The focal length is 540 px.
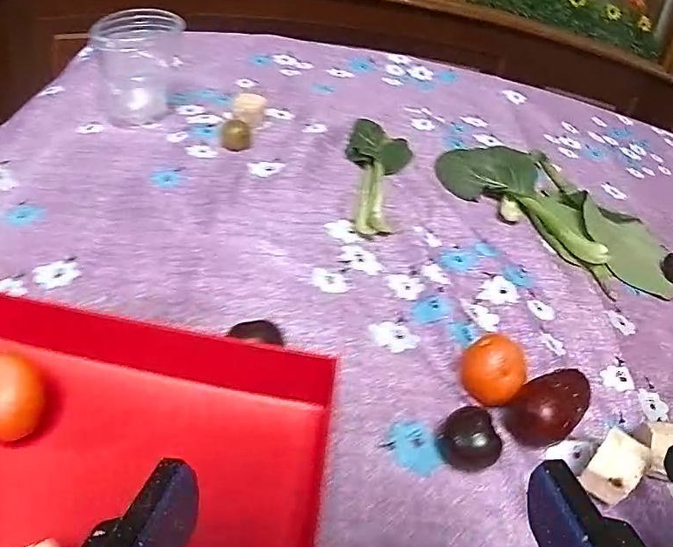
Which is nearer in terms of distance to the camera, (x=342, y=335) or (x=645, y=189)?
(x=342, y=335)

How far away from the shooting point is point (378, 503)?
203 mm

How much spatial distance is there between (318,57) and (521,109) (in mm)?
245

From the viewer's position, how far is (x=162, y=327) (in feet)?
0.701

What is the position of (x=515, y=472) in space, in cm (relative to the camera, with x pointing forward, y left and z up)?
(21.8, -8.0, -8.8)

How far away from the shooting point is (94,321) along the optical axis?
21.6 cm

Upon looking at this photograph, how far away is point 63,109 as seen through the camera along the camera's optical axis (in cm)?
42.0

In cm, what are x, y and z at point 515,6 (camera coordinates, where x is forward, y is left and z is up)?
(120.6, -44.9, 70.0)

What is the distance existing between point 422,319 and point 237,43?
0.464 metres

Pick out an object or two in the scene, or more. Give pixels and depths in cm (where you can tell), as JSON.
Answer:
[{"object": "tangerine", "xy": [493, 368], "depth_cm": 23.6}, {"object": "red date", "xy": [549, 405], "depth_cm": 22.1}, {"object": "clear jar", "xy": [136, 68]}, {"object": "red tray", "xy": [123, 338], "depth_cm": 22.0}, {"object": "green fruit", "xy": [236, 135], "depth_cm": 39.4}, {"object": "small stalk", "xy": [375, 172], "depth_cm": 39.1}]

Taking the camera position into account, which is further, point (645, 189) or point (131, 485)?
point (645, 189)

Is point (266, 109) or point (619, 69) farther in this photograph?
point (619, 69)

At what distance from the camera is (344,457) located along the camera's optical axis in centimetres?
21.8

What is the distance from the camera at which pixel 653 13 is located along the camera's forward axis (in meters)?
1.195

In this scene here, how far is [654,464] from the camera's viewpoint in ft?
0.699

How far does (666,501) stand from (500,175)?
11.07 inches

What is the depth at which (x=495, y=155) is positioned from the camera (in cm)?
43.8

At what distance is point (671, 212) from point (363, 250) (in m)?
0.359
